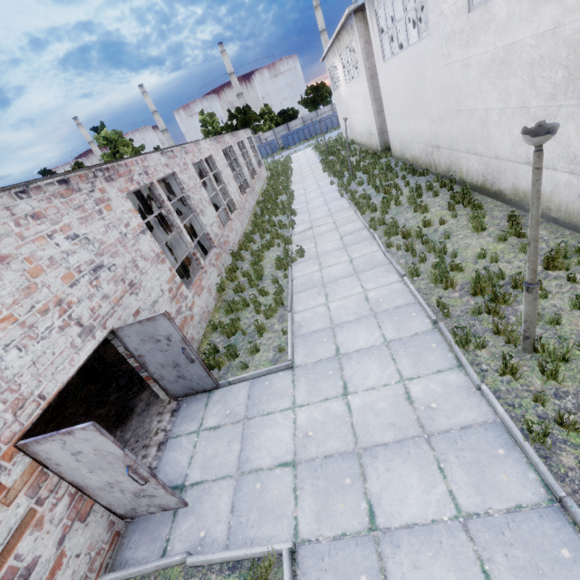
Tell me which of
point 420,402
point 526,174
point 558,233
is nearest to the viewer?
point 420,402

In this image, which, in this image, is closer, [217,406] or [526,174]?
[217,406]

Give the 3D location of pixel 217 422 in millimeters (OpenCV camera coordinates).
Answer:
(-1447, 2634, 5754)

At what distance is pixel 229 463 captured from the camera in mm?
4918

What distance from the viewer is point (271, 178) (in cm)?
2822

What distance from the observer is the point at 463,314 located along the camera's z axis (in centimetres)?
577

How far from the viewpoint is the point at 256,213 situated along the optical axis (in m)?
18.1

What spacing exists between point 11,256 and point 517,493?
7326 mm

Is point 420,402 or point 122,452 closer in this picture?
point 122,452

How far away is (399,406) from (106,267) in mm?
6141

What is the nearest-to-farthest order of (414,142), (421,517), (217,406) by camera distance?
(421,517) < (217,406) < (414,142)

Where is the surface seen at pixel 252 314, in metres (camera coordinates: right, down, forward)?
(-1.13, 0.75, 8.70)

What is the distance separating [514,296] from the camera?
5660mm

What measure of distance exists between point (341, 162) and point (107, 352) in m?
19.1

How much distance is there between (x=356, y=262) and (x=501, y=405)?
5.59 meters

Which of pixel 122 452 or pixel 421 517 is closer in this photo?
pixel 421 517

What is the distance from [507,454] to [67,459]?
222 inches

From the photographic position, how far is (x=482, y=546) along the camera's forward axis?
120 inches

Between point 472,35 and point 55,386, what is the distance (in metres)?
12.2

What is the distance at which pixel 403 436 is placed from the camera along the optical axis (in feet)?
14.0

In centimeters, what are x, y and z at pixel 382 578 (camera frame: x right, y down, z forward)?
(100, 312, 313)

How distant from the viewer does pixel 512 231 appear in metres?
7.18

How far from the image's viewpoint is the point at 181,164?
36.9ft
